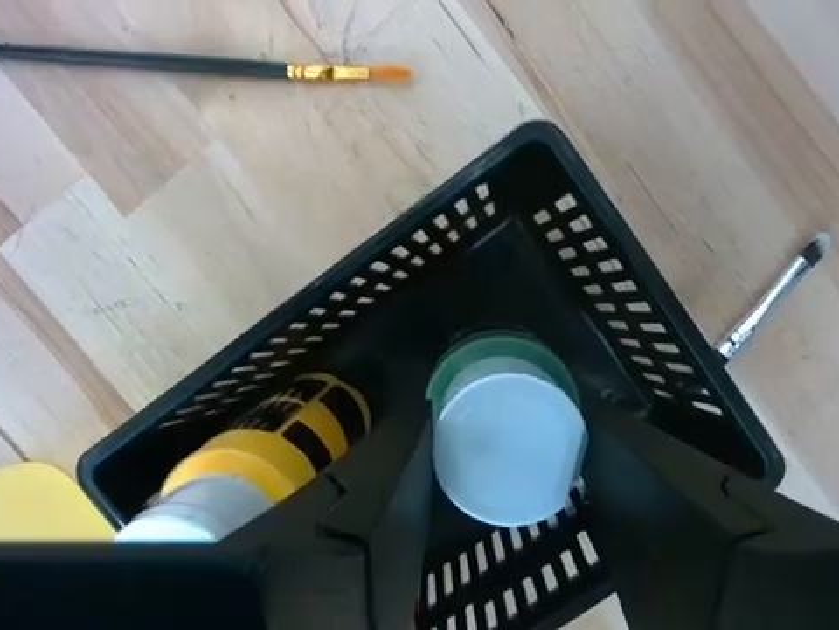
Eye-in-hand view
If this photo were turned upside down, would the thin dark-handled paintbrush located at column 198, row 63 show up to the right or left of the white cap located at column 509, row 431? right
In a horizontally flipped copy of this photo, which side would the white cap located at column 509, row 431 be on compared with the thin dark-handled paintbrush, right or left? left
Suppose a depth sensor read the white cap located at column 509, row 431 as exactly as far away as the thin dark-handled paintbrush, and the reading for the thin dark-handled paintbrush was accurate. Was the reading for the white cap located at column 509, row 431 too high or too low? too high
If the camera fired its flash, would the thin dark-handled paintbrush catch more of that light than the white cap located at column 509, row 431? no
